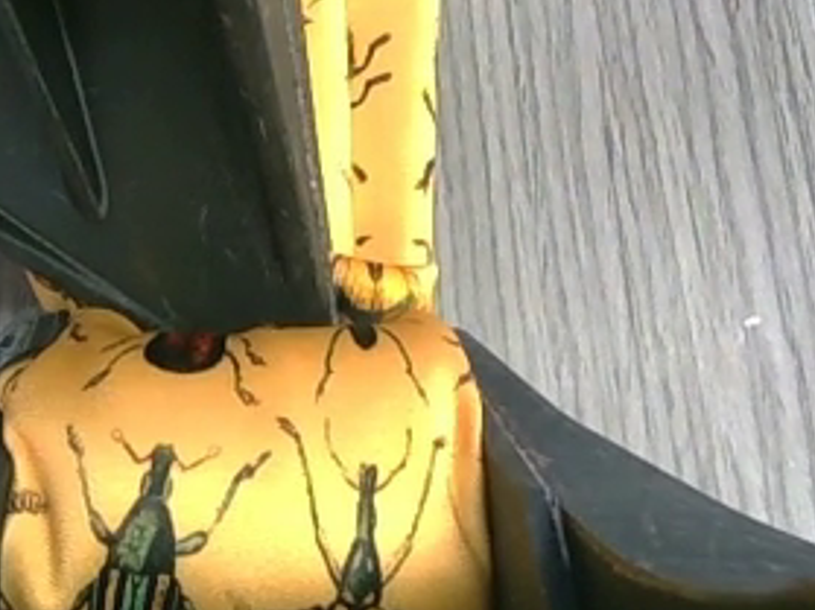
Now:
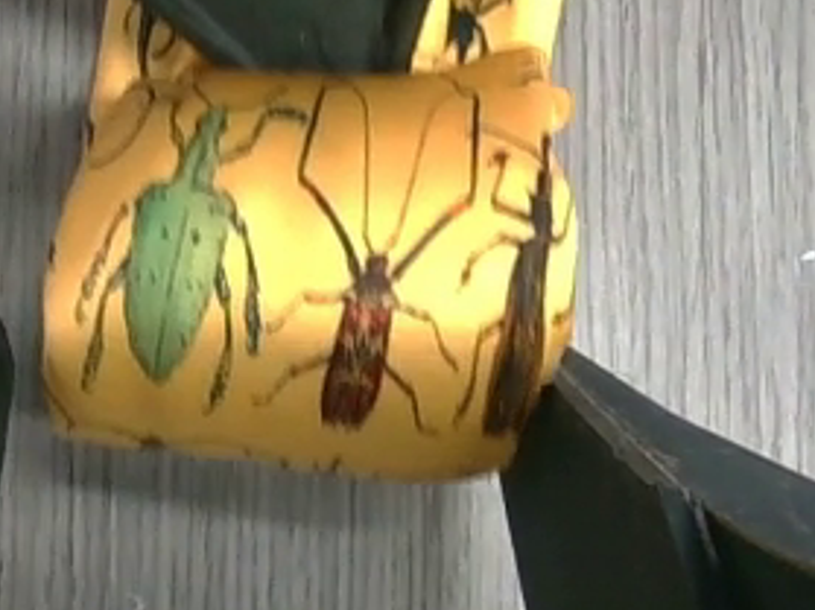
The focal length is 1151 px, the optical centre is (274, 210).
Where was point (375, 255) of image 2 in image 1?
moved
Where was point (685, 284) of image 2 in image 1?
[615, 355]
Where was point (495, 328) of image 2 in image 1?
moved
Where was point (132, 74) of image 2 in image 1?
moved
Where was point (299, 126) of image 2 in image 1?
moved
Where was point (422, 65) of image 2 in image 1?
moved
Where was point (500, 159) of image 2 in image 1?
moved
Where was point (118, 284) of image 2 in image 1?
moved
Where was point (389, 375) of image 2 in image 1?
moved
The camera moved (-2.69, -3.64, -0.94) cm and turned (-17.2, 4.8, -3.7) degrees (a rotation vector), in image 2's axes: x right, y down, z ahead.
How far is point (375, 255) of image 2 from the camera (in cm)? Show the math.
Match in image 1: it moved, so can't triangulate
Estimated depth ≈ 11.7 cm
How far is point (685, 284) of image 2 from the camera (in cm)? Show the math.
Match in image 1: (615, 355)
Lens distortion: small
Without the rotation = (615, 355) rotated by (17.2, -4.8, 3.7) degrees = (515, 26)
Disparity in y = 26 - 284 = -258 px
Pixels from centre = 26 - 210 = -184 px
Depth = (focal length × move down - pixels from centre × move ahead) / disparity = (1151 × (-3.64) - (-184) × (-0.94)) / (-258) = (-4189.64 - 172.96) / (-258) = -4362.6 / (-258) = 16.9 cm
